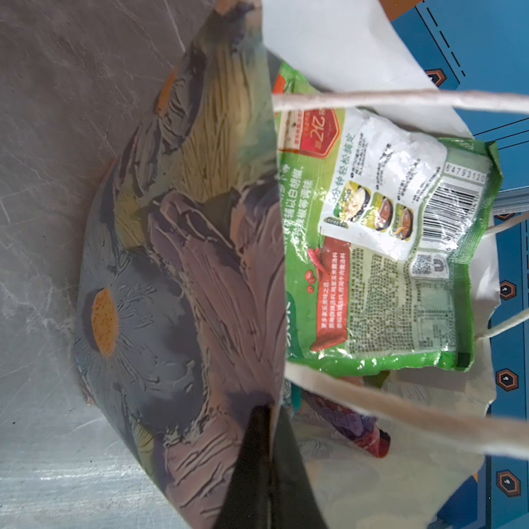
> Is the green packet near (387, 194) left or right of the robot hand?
right
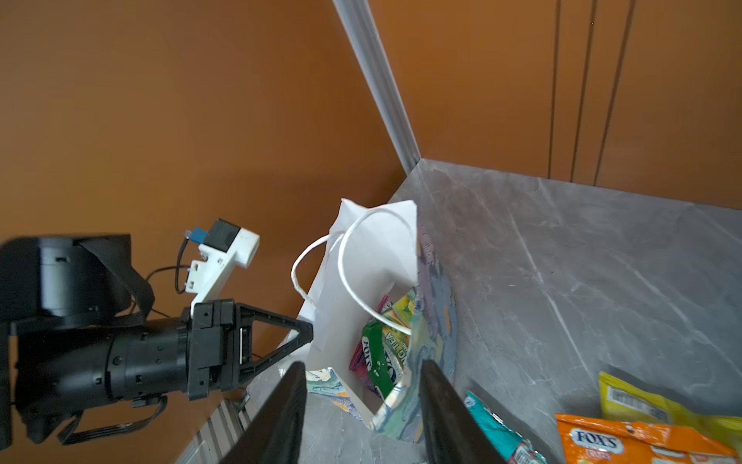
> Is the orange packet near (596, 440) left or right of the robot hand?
right
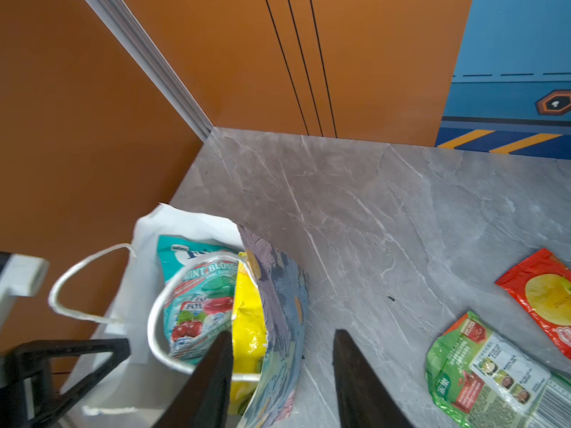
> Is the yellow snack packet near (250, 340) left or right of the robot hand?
left
